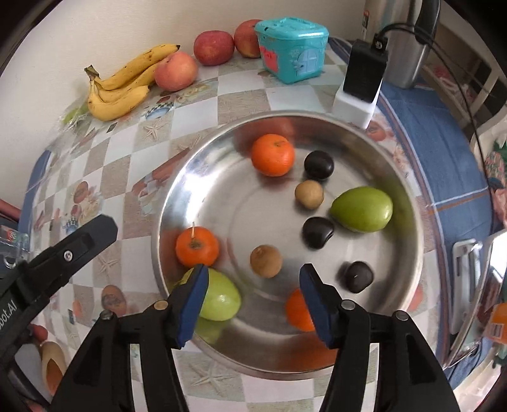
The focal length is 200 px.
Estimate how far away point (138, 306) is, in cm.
16.9
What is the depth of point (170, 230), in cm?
16.2
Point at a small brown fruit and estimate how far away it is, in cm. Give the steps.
Position in the image: (266, 260)
Endpoints: (266, 244), (266, 278)
Size in pixels = 278 − 244 = 34 px
Real size ≈ 2.6 cm
Distance from the camera = focal length × real size / size in pixels = 200 × 2.6 / 34 = 15.3 cm
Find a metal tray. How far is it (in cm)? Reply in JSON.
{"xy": [215, 189], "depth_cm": 18.6}
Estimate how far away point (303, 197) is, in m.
0.159
